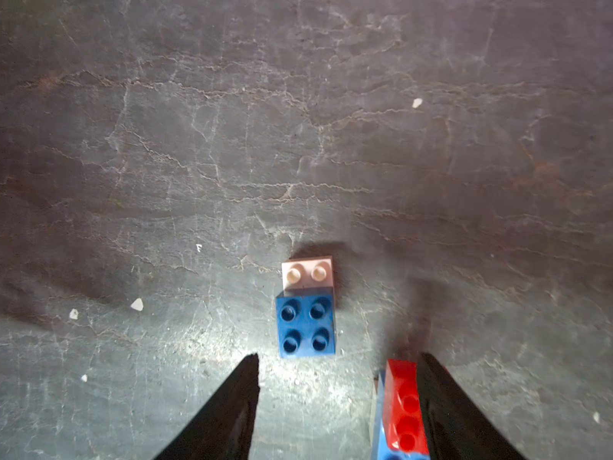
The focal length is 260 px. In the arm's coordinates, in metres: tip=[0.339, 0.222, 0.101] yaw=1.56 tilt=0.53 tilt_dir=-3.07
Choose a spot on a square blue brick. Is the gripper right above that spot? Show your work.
Square blue brick: at (304, 307)
Spot straight below the gripper: (342, 310)
Gap right in the image ≈ -0.020 m
Gap up in the image ≈ 0.011 m
Image right, in the arm's axes = (cos(yaw), sin(yaw)) = (cos(1.56), sin(1.56)) = (0.011, 1.000)
Image up, in the arm's axes = (-sin(yaw), cos(yaw)) = (-1.000, 0.011)
Move = gap right * image right + gap up * image up = -0.020 * (0.011, 1.000) + 0.011 * (-1.000, 0.011) = (-0.011, -0.020) m
Goal = tip + move = (0.339, 0.222) + (-0.011, -0.020) = (0.328, 0.202) m
Distance to move = sqrt((-0.011)^2 + (-0.020)^2) = 0.023 m
Lined up (within 0.02 m)? 0.023 >= 0.02, so no
